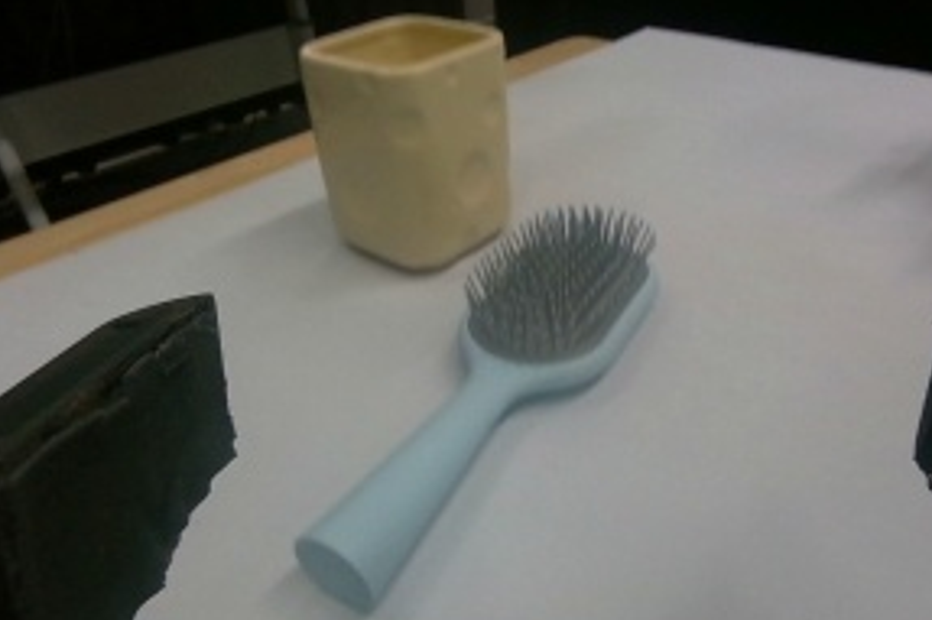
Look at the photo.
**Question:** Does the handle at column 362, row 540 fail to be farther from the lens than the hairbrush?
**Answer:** yes

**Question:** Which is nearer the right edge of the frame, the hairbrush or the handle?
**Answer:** the hairbrush

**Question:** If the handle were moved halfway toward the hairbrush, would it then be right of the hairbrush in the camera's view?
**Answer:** no

